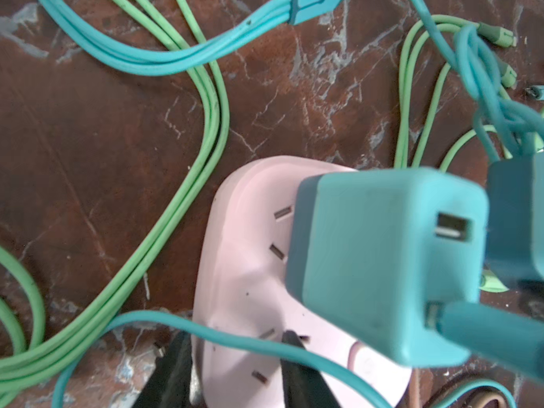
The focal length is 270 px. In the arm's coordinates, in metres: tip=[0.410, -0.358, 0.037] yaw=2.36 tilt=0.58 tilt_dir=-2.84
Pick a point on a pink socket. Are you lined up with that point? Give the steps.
Pink socket: at (241, 288)
Going straight down, the gripper lands at: (234, 349)
Error right in the picture ≈ 0.002 m
Error up in the picture ≈ 0.020 m
Picture right, in the arm's axes = (cos(yaw), sin(yaw)) = (cos(2.36), sin(2.36)) = (-0.710, 0.704)
Picture up, in the arm's axes = (-sin(yaw), cos(yaw)) = (-0.704, -0.710)
Move = error right * picture right + error up * picture up = 0.002 * (-0.710, 0.704) + 0.020 * (-0.704, -0.710) = (-0.015, -0.013) m
Goal = tip + move = (0.410, -0.358) + (-0.015, -0.013) = (0.395, -0.371) m
Length of the move = sqrt((-0.015)^2 + (-0.013)^2) = 0.01985 m
Lined up (within 0.02 m)? 0.01985 < 0.02, so yes
